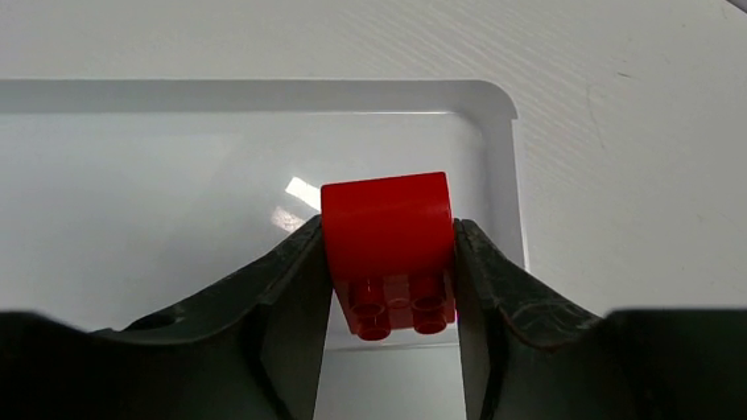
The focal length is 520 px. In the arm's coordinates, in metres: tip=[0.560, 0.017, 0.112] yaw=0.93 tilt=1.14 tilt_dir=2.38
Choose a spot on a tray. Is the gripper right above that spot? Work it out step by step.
Tray: pixel (145, 186)
Going straight down, the gripper lands at: (393, 229)
Error right in the picture ~ -0.092 m
Error up in the picture ~ 0.028 m
Picture right, in the arm's axes = (cos(yaw), sin(yaw)) = (cos(0.93), sin(0.93)) = (0.598, 0.802)
Picture up, in the arm's axes = (-sin(yaw), cos(yaw)) = (-0.802, 0.598)
Move = error right * picture right + error up * picture up = -0.092 * (0.598, 0.802) + 0.028 * (-0.802, 0.598) = (-0.077, -0.057) m
Target = tip + move = (0.560, 0.017) + (-0.077, -0.057) = (0.483, -0.040) m
Distance to move = sqrt((-0.077)**2 + (-0.057)**2) = 0.096 m
Lined up (within 0.02 m)? 0.096 >= 0.02, so no
